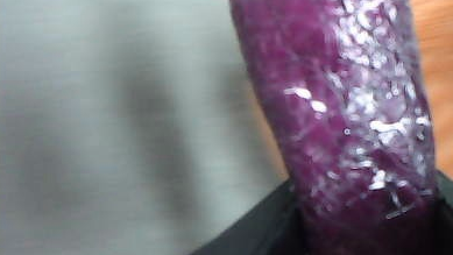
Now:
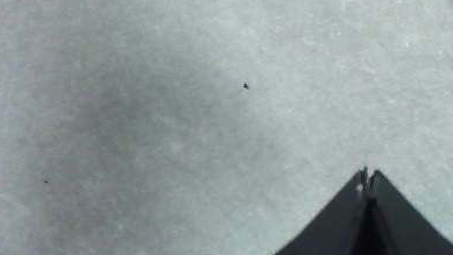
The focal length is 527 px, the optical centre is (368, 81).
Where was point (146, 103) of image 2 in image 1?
[148, 188]
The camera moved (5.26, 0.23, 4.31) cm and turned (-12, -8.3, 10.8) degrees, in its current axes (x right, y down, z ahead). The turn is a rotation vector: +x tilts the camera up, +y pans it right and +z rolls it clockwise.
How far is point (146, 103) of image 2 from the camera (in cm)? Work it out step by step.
Same point in image 1: (148, 188)
Lens distortion: small
With the camera's turn undone = (148, 188) rotated by (12, 8.3, -10.8) degrees = (249, 104)
Disparity in x = 249 - 146 = 103 px
Pixels from centre = 249 - 368 = -119 px
Depth = (focal length * move right - pixels from centre * move ahead) / disparity = (527 * 5.26 - (-119) * 4.31) / 103 = (2772.02 - (-512.89)) / 103 = 3284.91 / 103 = 31.9 cm
